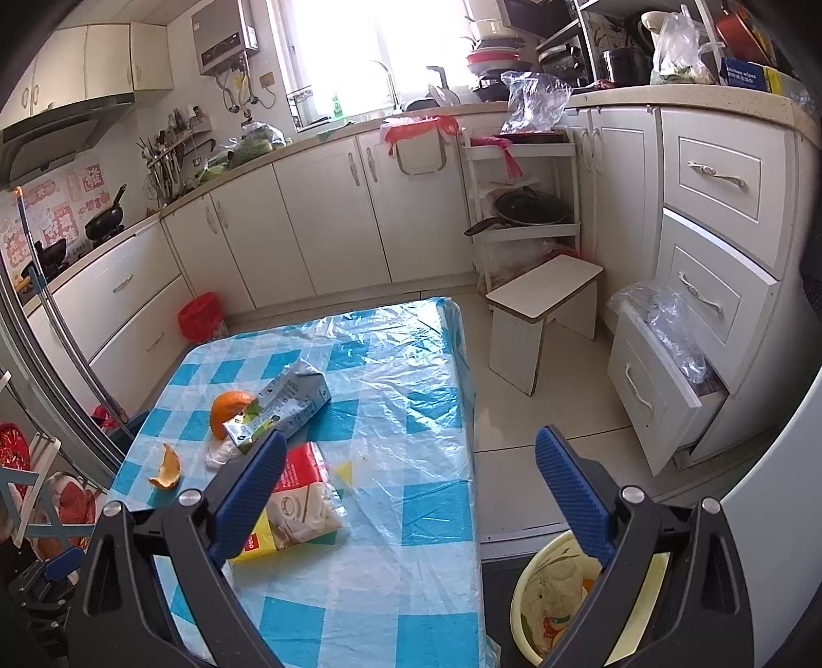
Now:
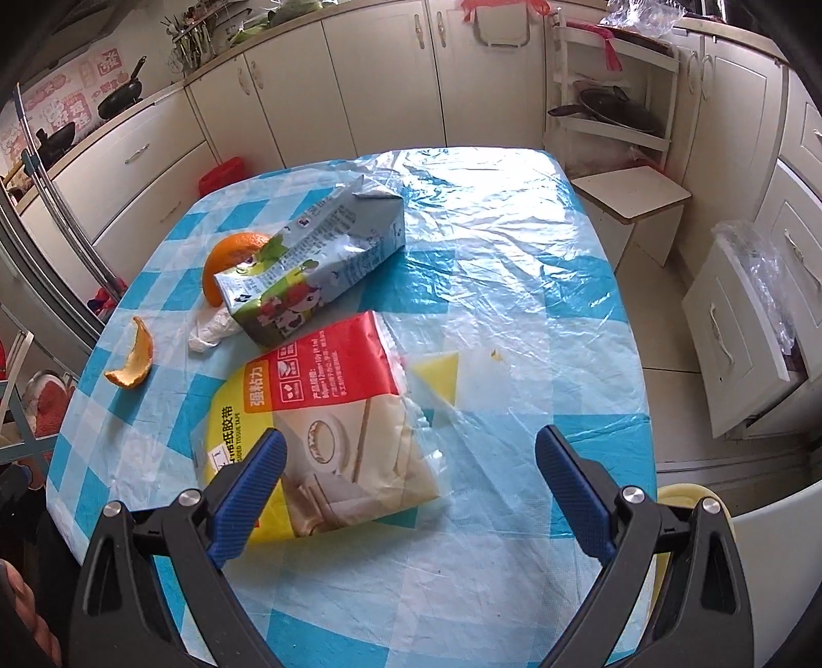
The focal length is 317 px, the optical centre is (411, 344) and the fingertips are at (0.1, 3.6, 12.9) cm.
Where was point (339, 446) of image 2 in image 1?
[296, 507]
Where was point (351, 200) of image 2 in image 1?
[294, 377]
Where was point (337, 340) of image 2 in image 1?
[293, 458]
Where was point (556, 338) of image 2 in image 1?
[410, 445]
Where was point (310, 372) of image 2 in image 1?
[280, 475]
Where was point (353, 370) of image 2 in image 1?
[301, 472]
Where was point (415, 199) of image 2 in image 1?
[338, 361]
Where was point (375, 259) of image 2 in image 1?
[312, 411]
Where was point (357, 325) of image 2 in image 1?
[303, 449]
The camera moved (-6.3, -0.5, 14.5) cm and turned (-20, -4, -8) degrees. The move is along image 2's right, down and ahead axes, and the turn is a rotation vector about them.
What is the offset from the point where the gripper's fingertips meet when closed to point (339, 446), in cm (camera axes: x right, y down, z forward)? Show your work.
In image 1: (296, 507)
Lens distortion: too large to triangulate
Estimated depth ~ 12.4 cm
Right of the camera ~ -3.0 cm
Down from the camera ~ 4.2 cm
From the fingertips = (right, down, depth) - fingertips = (-3.0, 4.2, 12.4) - (0.1, 3.6, 12.9) = (-3.1, 0.6, -0.5) cm
If I closed now, would that point be between the fingertips? maybe
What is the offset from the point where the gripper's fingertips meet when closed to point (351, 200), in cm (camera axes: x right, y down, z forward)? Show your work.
In image 1: (294, 377)
Lens distortion: too large to triangulate
Estimated depth ~ 18.5 cm
Right of the camera ~ -3.8 cm
Down from the camera ~ -9.2 cm
From the fingertips = (right, down, depth) - fingertips = (-3.8, -9.2, 18.5) - (0.1, 3.6, 12.9) = (-3.9, -12.8, 5.6) cm
If I closed now, would that point be between the fingertips? no
